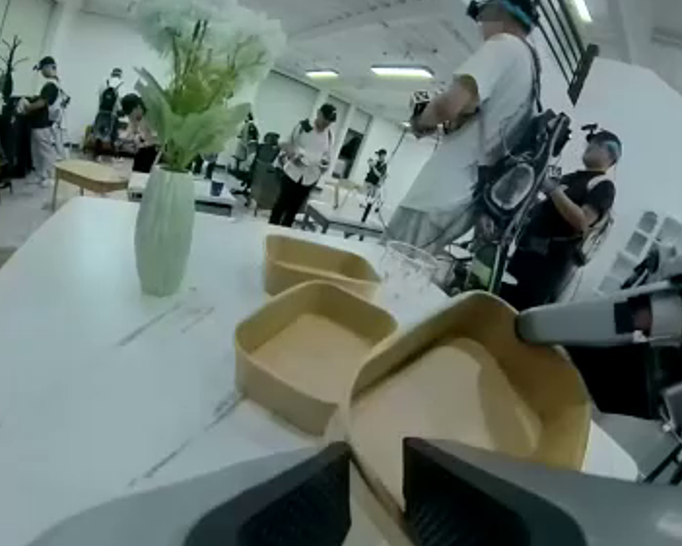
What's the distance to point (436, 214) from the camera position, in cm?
96.9 cm from the camera.

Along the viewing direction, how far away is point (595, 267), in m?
The camera is 2.782 m from point (595, 267).

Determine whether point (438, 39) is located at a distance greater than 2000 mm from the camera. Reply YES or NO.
YES

